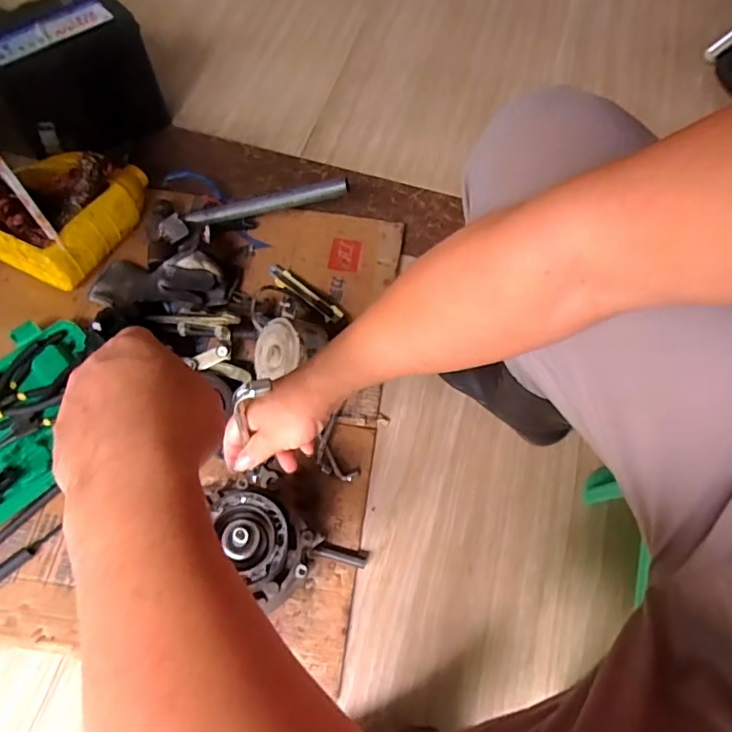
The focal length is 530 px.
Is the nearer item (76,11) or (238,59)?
(76,11)

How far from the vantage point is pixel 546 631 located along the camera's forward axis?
0.660m

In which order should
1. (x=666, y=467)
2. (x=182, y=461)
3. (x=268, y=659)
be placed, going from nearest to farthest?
(x=268, y=659)
(x=182, y=461)
(x=666, y=467)

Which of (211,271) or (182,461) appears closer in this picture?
(182,461)

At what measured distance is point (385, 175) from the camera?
960 millimetres

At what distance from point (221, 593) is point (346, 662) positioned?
20.92 inches

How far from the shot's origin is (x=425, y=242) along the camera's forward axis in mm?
908

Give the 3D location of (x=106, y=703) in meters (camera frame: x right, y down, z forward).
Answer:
(-0.078, 0.102, 0.161)

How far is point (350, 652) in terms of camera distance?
64.0 cm

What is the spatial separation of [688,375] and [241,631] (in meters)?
0.347

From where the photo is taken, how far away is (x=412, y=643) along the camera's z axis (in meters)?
0.651

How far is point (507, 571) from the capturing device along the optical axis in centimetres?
69.3

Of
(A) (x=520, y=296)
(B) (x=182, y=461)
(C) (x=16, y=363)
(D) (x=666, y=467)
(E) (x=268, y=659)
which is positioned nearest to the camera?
(E) (x=268, y=659)

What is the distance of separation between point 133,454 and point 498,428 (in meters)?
0.631

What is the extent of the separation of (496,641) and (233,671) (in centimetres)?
58.6

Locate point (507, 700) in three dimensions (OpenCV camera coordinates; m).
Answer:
(0.167, 0.393, 0.628)

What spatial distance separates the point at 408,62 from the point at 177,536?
118.5 cm

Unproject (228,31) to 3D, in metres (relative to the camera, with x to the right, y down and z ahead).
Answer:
(-0.251, -0.613, 0.978)

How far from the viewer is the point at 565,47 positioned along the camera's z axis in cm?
122.0

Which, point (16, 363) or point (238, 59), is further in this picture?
point (238, 59)

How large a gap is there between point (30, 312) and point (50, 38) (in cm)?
39.8

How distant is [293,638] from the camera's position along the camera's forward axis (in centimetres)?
64.4

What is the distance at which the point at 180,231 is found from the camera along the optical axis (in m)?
0.831
